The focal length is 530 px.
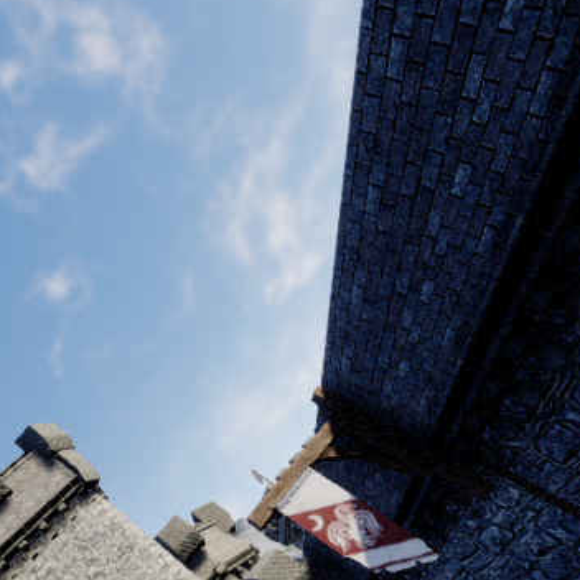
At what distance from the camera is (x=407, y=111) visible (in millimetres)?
7240

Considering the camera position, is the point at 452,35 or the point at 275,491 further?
the point at 275,491

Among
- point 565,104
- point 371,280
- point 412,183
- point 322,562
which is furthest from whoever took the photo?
point 322,562

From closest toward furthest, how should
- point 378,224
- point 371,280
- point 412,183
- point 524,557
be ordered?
1. point 412,183
2. point 378,224
3. point 371,280
4. point 524,557

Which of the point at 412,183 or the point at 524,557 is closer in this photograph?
the point at 412,183

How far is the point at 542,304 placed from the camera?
25.1 ft

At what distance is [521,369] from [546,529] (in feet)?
13.7

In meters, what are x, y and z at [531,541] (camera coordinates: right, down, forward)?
(5.11, 5.41, 11.04)

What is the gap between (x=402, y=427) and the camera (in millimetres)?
10760

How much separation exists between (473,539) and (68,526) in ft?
50.6

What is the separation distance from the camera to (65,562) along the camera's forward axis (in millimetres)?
18094

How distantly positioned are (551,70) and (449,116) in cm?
114

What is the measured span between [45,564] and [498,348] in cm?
1853

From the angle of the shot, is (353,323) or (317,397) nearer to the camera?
(353,323)

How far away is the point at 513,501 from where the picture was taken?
35.1 ft

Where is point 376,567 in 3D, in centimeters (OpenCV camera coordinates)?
(149, 483, 862)

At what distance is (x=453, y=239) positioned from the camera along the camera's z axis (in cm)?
780

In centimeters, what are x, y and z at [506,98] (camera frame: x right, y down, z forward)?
(230, -199, 651)

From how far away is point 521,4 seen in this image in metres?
6.01

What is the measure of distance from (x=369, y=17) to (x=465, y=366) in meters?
5.18

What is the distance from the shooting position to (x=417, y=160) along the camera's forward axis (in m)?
7.51

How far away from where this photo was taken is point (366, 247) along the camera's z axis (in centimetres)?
880

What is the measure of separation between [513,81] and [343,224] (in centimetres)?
310
